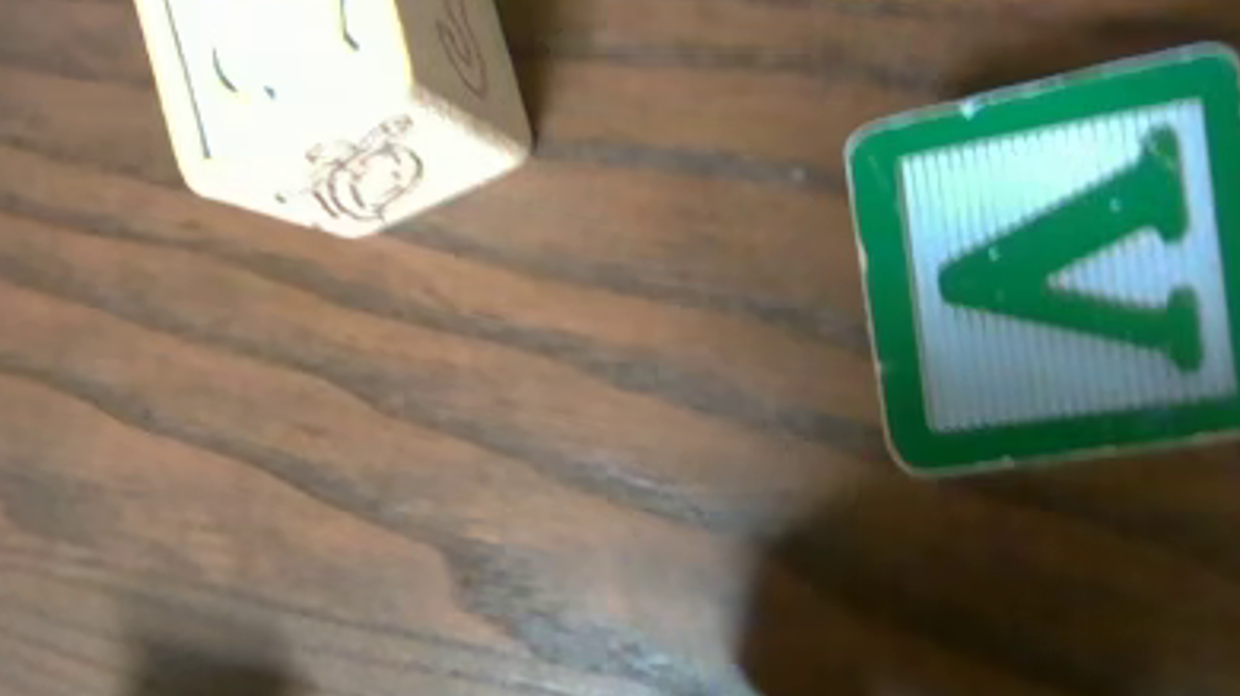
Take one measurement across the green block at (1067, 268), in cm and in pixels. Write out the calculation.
Real span ≈ 2.9 cm
Endpoints: (1040, 85), (1095, 453)
Span in the image = √((1095 - 1040)² + (453 - 85)²) = 372 px
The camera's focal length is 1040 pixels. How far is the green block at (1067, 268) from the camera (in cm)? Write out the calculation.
Distance = focal length · real span / span in the image = 1040 · 2.9 / 372 = 8.1 cm
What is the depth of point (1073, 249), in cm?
8.1
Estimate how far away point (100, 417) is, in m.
0.155
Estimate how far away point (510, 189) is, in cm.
13.0
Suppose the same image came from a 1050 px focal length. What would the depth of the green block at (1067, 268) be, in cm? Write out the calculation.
Distance = focal length · real span / span in the image = 1050 · 2.9 / 372 = 8.2 cm
